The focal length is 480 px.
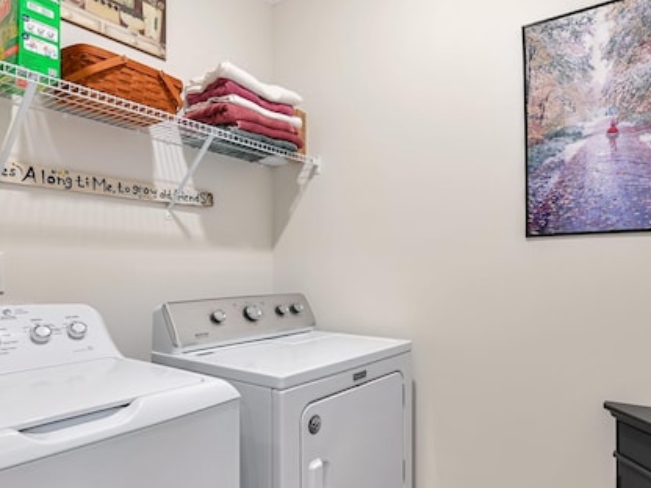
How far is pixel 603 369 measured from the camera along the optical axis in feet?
4.76

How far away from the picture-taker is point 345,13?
86.4 inches

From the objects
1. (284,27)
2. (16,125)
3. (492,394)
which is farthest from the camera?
(284,27)

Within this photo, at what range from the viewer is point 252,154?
212 centimetres

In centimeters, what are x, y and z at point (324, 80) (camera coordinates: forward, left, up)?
(225, -1, 74)

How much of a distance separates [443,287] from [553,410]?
1.89 ft

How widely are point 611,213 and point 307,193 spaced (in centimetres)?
128

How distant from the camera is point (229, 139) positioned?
1.86 metres

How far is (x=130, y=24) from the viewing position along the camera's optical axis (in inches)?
73.4

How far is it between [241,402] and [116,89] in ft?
3.29

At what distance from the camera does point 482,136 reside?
1752mm

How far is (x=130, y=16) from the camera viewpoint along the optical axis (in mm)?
1868

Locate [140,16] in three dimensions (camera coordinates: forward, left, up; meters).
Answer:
(1.90, 0.68, 0.83)

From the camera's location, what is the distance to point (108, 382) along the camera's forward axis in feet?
3.66

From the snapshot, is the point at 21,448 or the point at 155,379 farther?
the point at 155,379

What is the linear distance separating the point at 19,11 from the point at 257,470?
52.5 inches

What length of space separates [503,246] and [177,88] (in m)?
1.26

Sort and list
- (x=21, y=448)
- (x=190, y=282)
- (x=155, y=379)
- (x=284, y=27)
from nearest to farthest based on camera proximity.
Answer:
(x=21, y=448) → (x=155, y=379) → (x=190, y=282) → (x=284, y=27)

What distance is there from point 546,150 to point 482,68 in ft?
1.36

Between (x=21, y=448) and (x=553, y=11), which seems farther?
(x=553, y=11)

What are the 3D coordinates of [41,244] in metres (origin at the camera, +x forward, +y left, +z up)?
(1.59, 0.89, -0.01)

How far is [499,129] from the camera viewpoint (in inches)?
67.4

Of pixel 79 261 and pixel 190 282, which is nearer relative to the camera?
pixel 79 261
